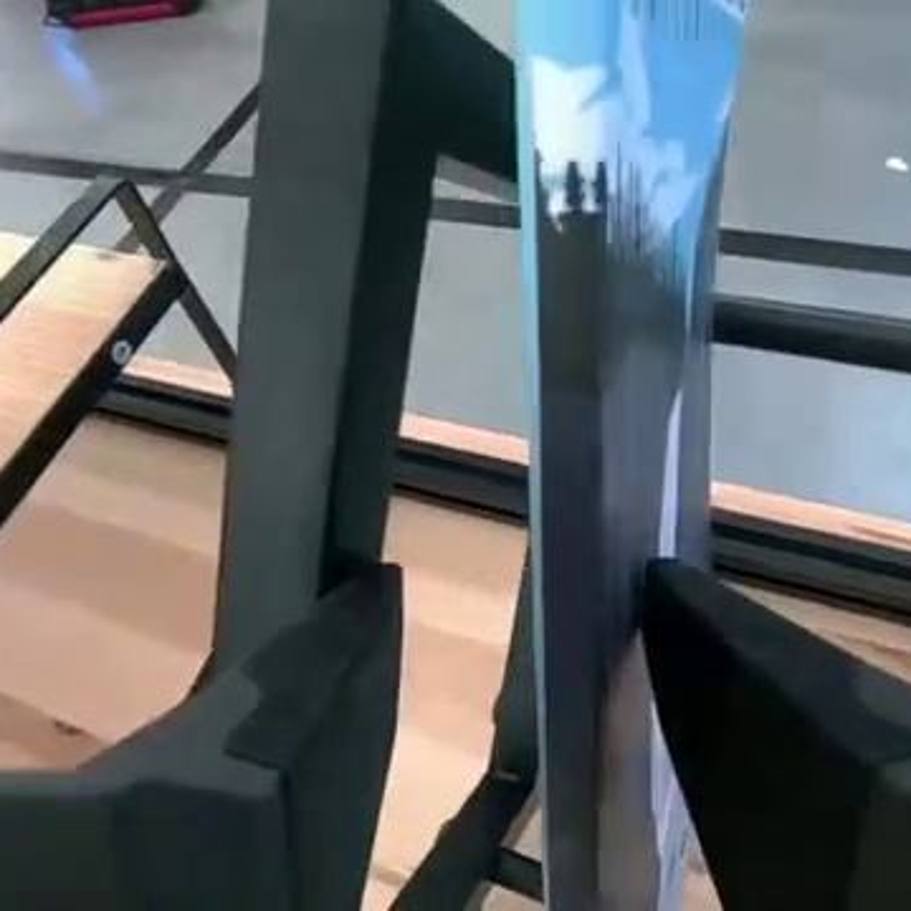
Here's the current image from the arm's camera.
> How big is the sideways gap from the hand to the thin blue book at column 626, row 380, and which way?
Right 0.7 cm
> How far from the camera would you say the thin blue book at column 626, row 380 is?
[a] 8.8 cm
[b] 15.5 cm
[c] 2.8 cm
[d] 5.0 cm
a
